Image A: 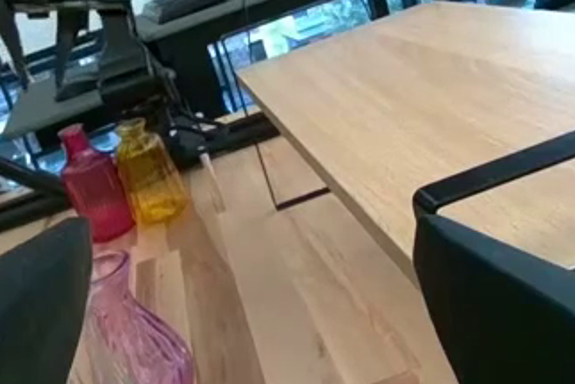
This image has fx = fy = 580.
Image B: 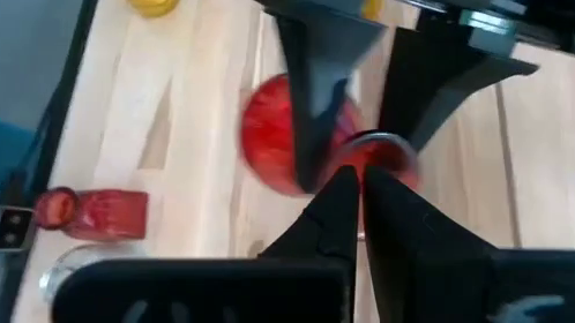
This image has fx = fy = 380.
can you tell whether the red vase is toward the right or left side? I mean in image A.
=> Left
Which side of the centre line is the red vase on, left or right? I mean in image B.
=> Left
